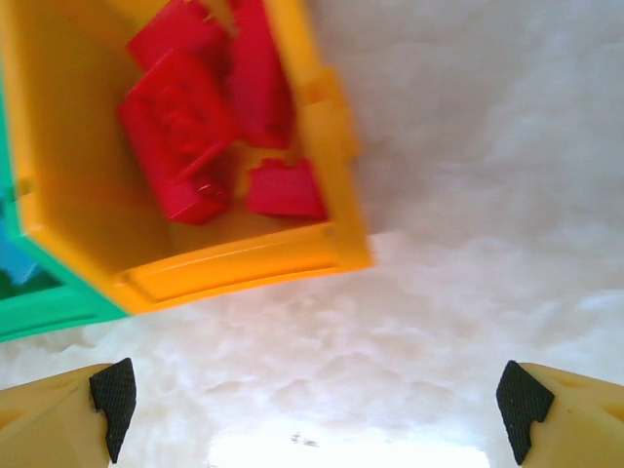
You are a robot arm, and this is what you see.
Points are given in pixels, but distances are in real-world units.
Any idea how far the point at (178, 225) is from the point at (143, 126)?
approximately 60 mm
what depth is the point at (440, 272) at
approximately 179 mm
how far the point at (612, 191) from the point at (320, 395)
approximately 161 mm
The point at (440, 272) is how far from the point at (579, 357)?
approximately 67 mm
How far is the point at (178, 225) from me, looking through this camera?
approximately 213 mm
